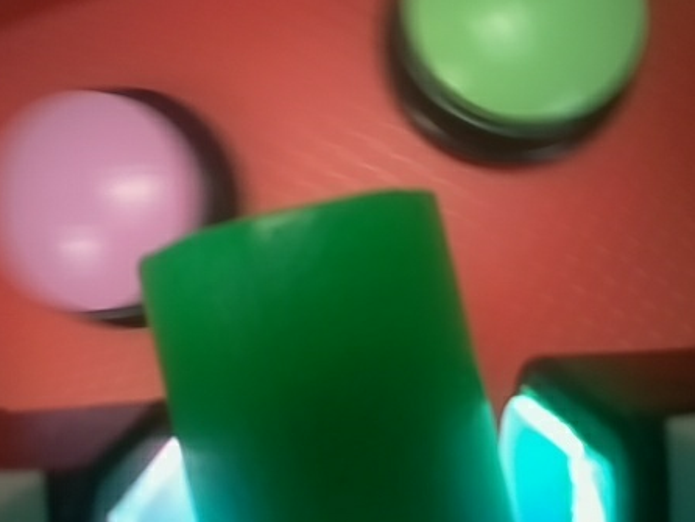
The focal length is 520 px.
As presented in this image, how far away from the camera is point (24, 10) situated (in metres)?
0.208

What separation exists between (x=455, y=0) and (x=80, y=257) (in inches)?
5.98

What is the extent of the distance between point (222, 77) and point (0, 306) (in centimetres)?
13.6

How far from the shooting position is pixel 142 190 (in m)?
0.172

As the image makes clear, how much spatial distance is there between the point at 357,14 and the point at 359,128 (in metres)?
0.045

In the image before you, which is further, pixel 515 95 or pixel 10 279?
pixel 10 279

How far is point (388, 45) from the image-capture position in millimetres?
197

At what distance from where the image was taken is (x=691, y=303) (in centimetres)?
18.8

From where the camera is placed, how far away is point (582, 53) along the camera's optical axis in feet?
0.515

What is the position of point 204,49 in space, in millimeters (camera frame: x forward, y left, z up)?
(204, 58, 85)

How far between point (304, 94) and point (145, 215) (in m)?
0.077

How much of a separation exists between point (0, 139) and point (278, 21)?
0.130 m

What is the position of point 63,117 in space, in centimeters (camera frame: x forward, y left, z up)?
(17.5, 9.9, 5.0)

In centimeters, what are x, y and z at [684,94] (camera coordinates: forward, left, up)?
(18.7, -12.9, 6.4)

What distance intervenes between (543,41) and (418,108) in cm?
4.8

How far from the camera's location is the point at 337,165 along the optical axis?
0.655 ft

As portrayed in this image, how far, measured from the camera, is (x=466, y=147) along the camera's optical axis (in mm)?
188

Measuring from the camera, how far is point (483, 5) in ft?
0.522

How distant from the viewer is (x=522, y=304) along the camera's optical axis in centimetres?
19.4
